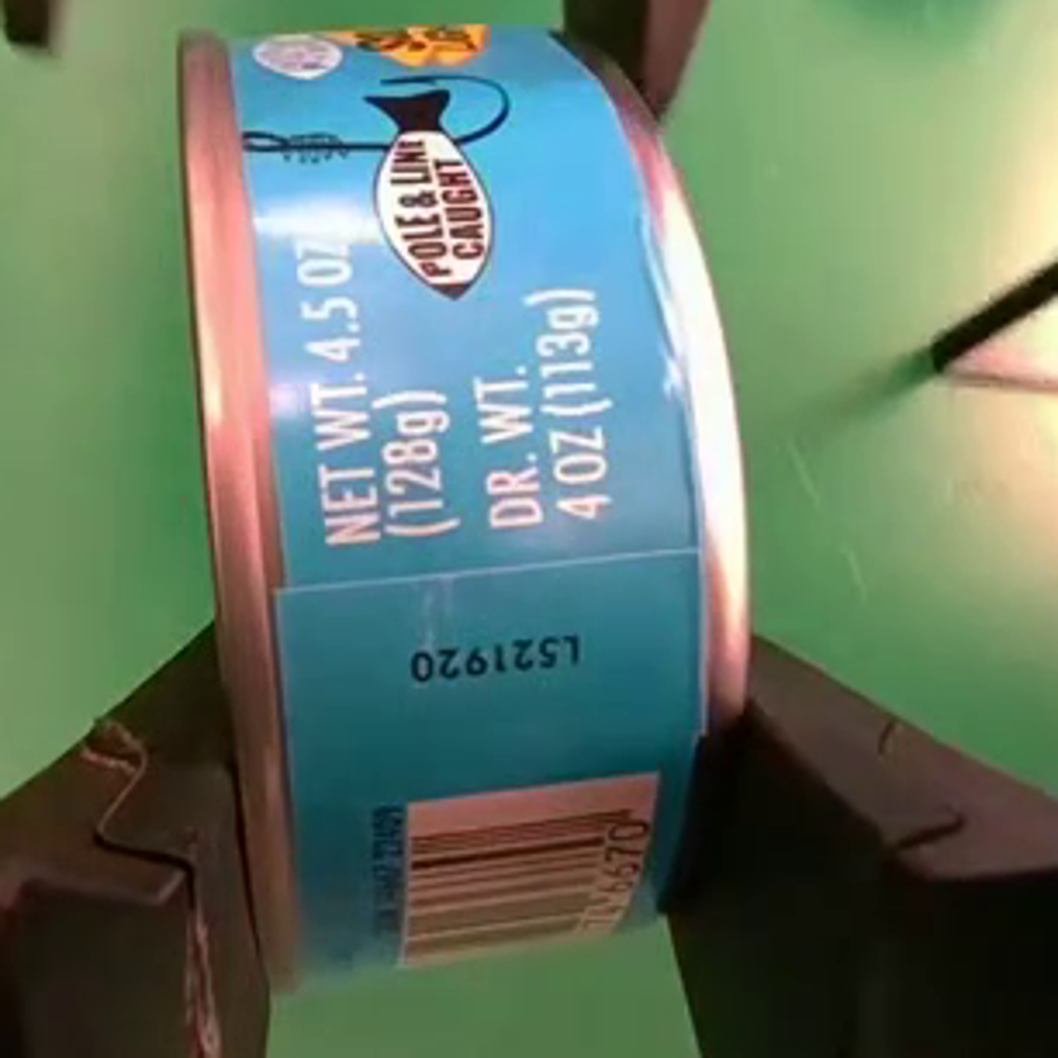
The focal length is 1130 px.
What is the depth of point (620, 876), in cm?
7.9
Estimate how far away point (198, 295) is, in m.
0.07
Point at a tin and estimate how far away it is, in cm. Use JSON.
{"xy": [458, 489], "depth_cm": 6.7}
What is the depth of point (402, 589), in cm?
6.7
